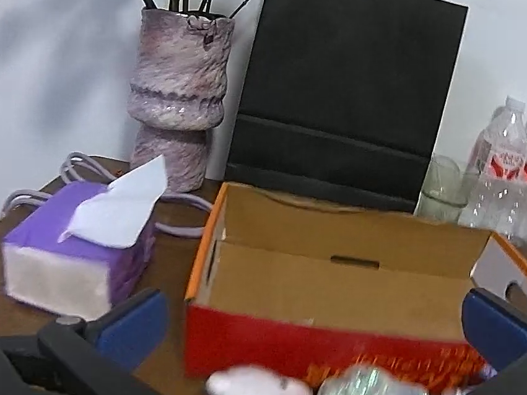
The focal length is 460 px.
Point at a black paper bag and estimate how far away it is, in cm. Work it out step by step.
Position in the image: (348, 71)
Edges: (248, 68), (441, 115)
Size in pixels = √((441 - 248)² + (115 - 68)²) = 199 px
Physical size ≈ 24.7 cm
Distance = focal length · physical size / size in pixels = 460 · 24.7 / 199 = 57.1 cm
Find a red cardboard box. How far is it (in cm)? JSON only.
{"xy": [306, 289], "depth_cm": 46.2}
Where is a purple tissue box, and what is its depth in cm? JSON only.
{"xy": [72, 275], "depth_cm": 31.1}
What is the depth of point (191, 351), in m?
0.294
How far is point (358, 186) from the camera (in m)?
0.597
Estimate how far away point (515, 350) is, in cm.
10.4
